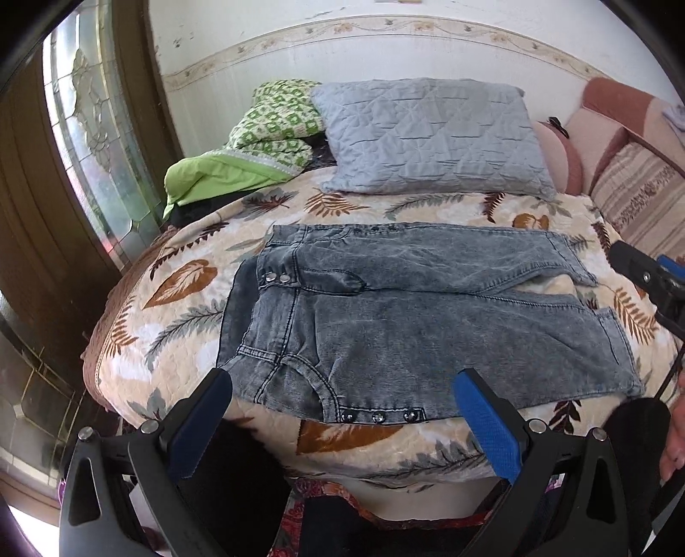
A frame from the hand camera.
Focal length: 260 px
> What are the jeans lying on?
A leaf-print blanket
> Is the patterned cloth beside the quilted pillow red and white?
No, the patterned cloth beside the quilted pillow is green and white.
> depth of the bed @ (x=180, y=309)
I need it in m.
0.391m.
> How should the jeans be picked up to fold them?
Grip the fabric edge and lift gently
> How much distance separates the camera from the spot at pixel (x=222, y=232) in m?
0.565m.
